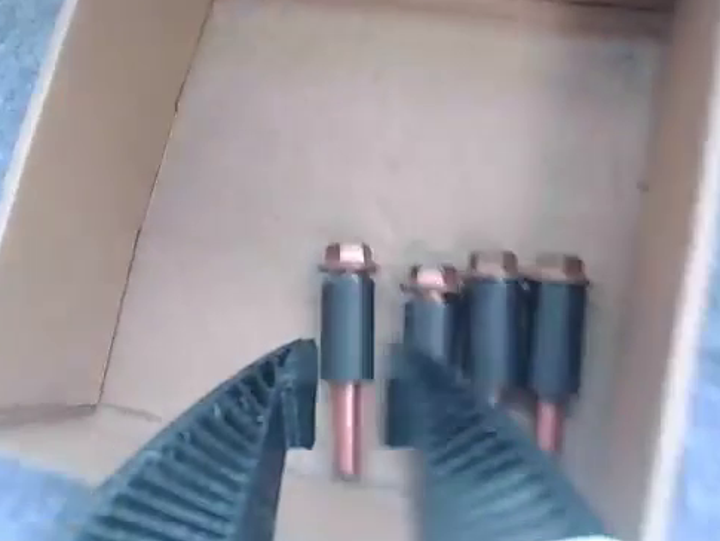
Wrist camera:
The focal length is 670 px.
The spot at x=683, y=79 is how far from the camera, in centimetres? around 19.8 centimetres
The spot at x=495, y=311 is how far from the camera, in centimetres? around 20.6 centimetres
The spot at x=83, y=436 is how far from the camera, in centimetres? around 21.8 centimetres
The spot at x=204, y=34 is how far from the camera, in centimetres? around 26.4 centimetres
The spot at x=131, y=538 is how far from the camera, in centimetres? around 8.3 centimetres
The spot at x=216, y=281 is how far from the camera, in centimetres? around 24.9 centimetres
